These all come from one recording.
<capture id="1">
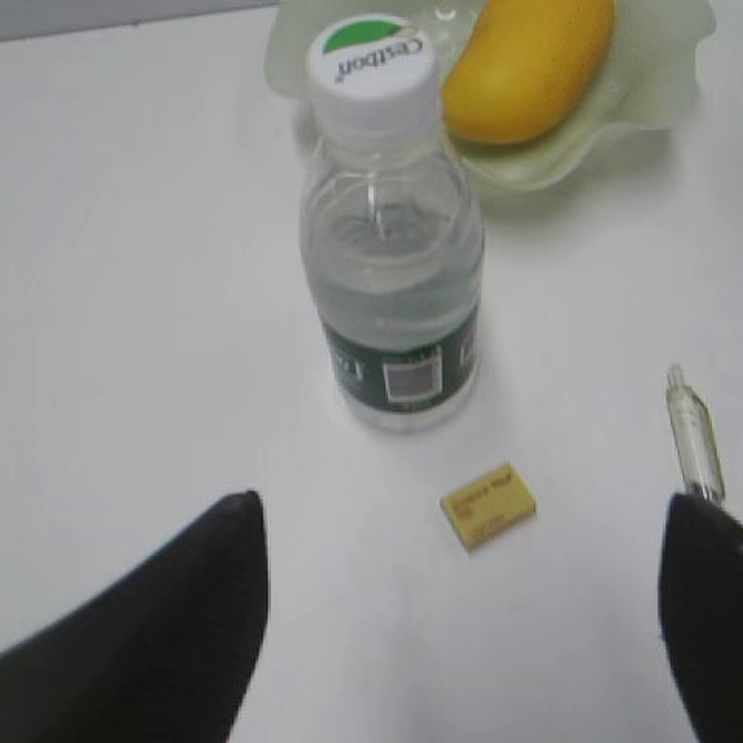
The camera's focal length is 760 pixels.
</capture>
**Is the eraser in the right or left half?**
right

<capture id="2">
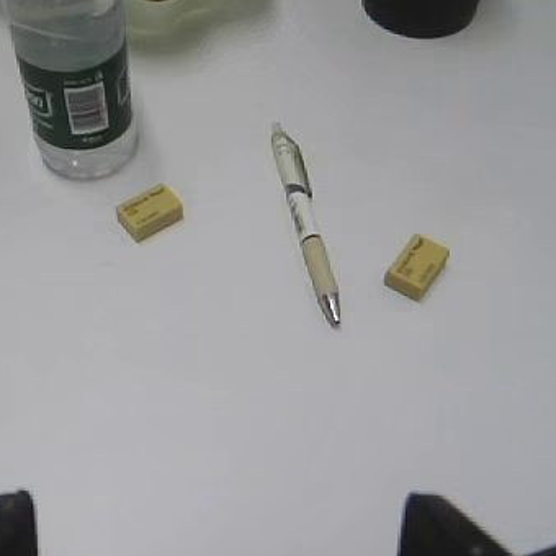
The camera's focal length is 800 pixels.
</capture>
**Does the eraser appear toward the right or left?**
right

